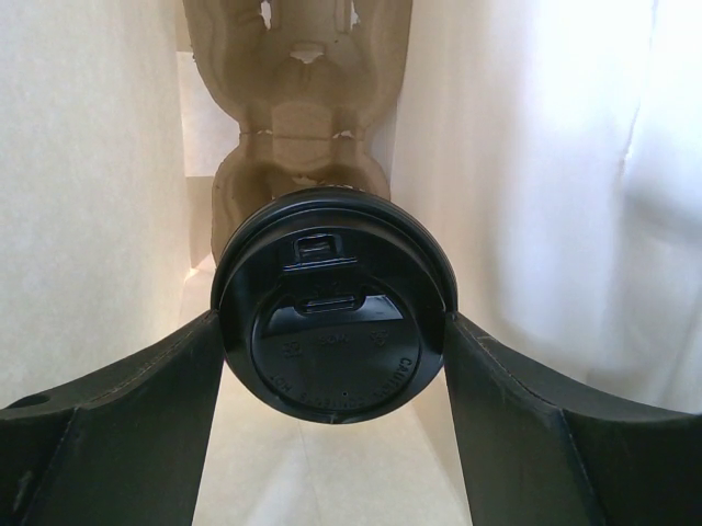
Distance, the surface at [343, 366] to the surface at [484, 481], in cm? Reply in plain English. Taking depth into account, the surface at [343, 366] and the surface at [484, 481] are 6 centimeters apart.
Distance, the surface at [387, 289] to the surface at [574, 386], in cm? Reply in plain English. Taking depth into account, the surface at [387, 289] and the surface at [574, 386] are 6 centimeters apart.
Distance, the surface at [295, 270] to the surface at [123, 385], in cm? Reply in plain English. Taking depth into account, the surface at [295, 270] and the surface at [123, 385] are 6 centimeters apart.
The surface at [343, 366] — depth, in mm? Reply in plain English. Relative to the camera, the surface at [343, 366] sits at a depth of 141 millimeters.
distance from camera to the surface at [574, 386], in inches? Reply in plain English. From the viewpoint of this photo, the surface at [574, 386] is 3 inches away.
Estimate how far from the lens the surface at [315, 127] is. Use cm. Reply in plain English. The surface at [315, 127] appears at a camera distance of 22 centimeters.
